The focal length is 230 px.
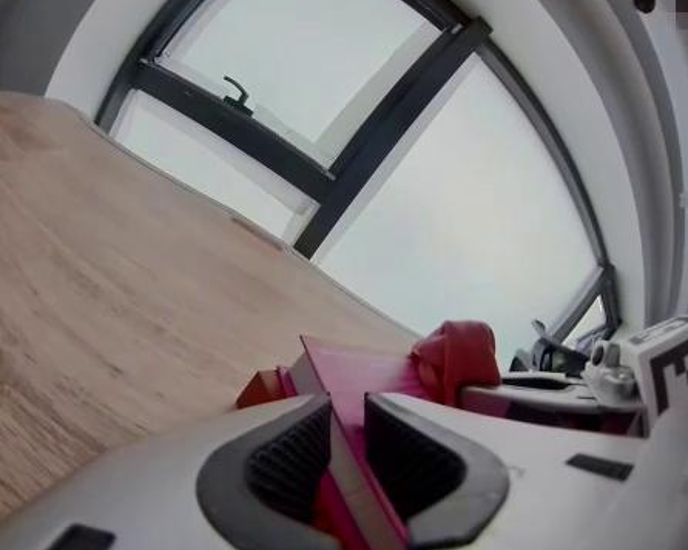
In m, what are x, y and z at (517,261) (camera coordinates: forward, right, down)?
(1.005, 0.866, -0.072)

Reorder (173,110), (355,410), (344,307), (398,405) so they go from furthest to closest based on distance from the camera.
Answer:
(173,110), (344,307), (355,410), (398,405)

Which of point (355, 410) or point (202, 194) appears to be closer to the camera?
point (355, 410)

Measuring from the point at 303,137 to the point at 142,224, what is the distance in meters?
0.68

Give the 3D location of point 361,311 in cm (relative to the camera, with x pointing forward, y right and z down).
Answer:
(45.7, 3.5, 7.4)

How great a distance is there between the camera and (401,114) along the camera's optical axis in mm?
654

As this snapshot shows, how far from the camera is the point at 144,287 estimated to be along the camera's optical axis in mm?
160

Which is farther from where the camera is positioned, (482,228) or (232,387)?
(482,228)

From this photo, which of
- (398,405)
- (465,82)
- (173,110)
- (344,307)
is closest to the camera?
(398,405)

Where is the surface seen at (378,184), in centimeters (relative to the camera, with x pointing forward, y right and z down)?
(82.2, 12.7, -33.6)

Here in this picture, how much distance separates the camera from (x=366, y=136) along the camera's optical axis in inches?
26.68

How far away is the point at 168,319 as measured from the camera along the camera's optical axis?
156mm

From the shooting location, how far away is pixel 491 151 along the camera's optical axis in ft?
2.66

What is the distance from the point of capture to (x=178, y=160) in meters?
0.69

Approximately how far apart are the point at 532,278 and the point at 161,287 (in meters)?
1.48

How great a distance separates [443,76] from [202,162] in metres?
0.88

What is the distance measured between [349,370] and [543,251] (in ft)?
4.54

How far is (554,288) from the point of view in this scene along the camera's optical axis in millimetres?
1113

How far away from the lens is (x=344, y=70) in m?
0.66

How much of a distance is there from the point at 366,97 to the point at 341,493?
0.96 metres

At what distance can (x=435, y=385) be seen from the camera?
17.6cm

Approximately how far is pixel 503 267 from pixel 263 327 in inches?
45.91
